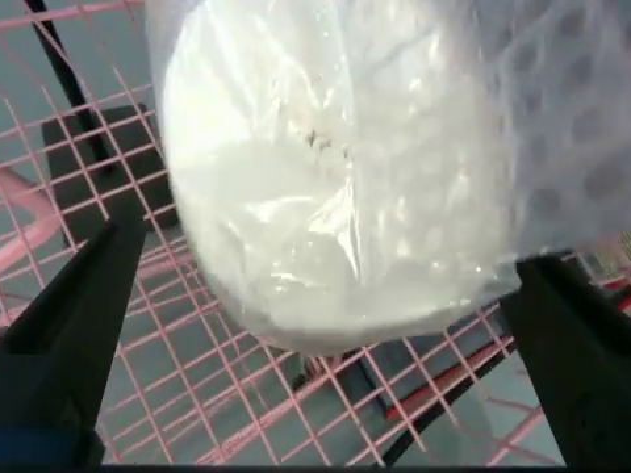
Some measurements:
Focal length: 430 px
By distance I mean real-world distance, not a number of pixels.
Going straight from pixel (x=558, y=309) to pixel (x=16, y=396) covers 11 centimetres.
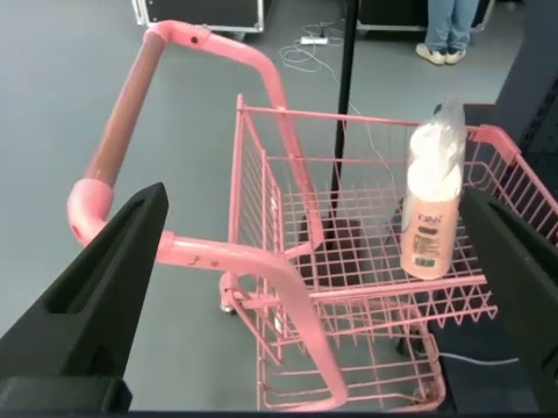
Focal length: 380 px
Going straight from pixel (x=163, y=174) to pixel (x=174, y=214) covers 25 centimetres.
